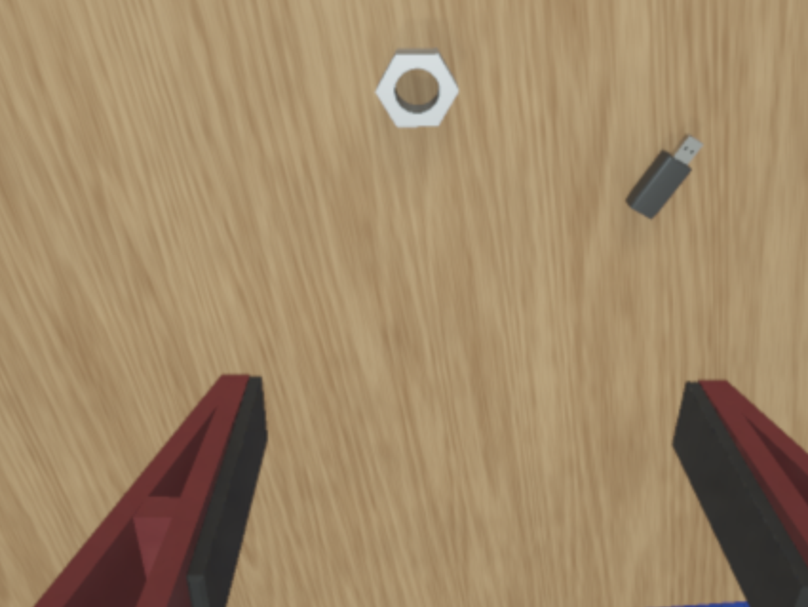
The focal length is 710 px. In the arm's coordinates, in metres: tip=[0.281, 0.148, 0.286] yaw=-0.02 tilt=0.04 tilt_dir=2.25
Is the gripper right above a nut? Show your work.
Nut: at (417, 111)
Spot straight below the gripper: (440, 88)
Error right in the picture ≈ -0.011 m
Error up in the picture ≈ -0.011 m
Picture right, in the arm's axes = (cos(yaw), sin(yaw)) = (cos(-0.02), sin(-0.02)) = (1.000, -0.020)
Picture up, in the arm's axes = (-sin(yaw), cos(yaw)) = (0.020, 1.000)
Move = error right × picture right + error up × picture up = -0.011 × (1.000, -0.020) + (-0.011) × (0.020, 1.000) = (-0.011, -0.011) m
New position = tip + move = (0.281, 0.148) + (-0.011, -0.011) = (0.270, 0.137) m
Distance to move = √((-0.011)² + (-0.011)²) = 0.016 m
Lined up (within 0.02 m)? 0.016 < 0.02, so yes
